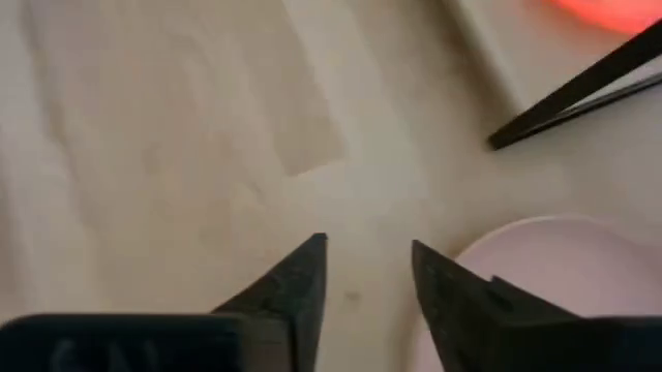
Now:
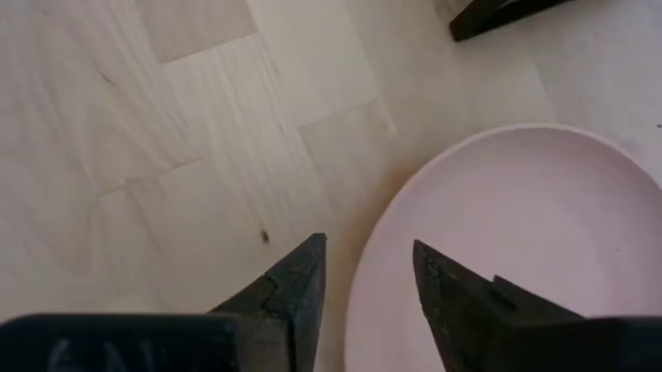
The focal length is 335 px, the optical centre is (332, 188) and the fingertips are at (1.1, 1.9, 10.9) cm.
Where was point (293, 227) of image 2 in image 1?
[374, 288]
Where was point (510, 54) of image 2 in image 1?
[538, 157]
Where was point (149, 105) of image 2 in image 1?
[282, 204]
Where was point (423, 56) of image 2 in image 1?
[466, 163]
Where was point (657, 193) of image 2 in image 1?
out of view
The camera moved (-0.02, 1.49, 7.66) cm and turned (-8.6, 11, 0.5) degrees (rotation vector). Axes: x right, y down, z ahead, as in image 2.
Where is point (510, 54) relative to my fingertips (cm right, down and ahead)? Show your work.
Same point in image 1: (538, 157)
Lens distortion: small
Corrected for the turn = (538, 157) rotated by (8.6, -11, -0.5) degrees = (461, 109)
Parallax in y = 109 - 54 = 55 px
Pixels from centre = 109 - 188 = -79 px
Depth = (focal length · move down - pixels from centre · move ahead) / parallax = (335 · 1.49 - (-79) · 7.66) / 55 = (499.15 - (-605.14)) / 55 = 1104.29 / 55 = 20.1 cm
Right of the camera ≈ 10.9 cm
Down from the camera ≈ -8.1 cm
Offset = (right, down, depth) - fingertips = (10.9, -8.1, 20.1) - (1.1, 1.9, 10.9) = (9.8, -10.0, 9.2) cm
Between the fingers? no
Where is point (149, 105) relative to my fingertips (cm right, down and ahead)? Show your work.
Same point in image 1: (282, 204)
Lens distortion: small
Corrected for the turn = (282, 204) rotated by (8.6, -11, -0.5) degrees = (213, 154)
Parallax in x = 213 - 149 = 64 px
Pixels from centre = 213 - 332 = -119 px
Depth = (focal length · move right - pixels from centre · move ahead) / parallax = (335 · (-0.02) - (-119) · 7.66) / 64 = (-6.7 - (-911.54)) / 64 = 904.84 / 64 = 14.1 cm
Right of the camera = (x - centre x) · depth / focal length = (149 - 332) · 14.1 / 335 = -7.7 cm
Down from the camera = (y - centre y) · depth / focal length = (105 - 188) · 14.1 / 335 = -3.5 cm
Offset = (right, down, depth) - fingertips = (-7.7, -3.5, 14.1) - (1.1, 1.9, 10.9) = (-8.8, -5.4, 3.2) cm
Between the fingers? no
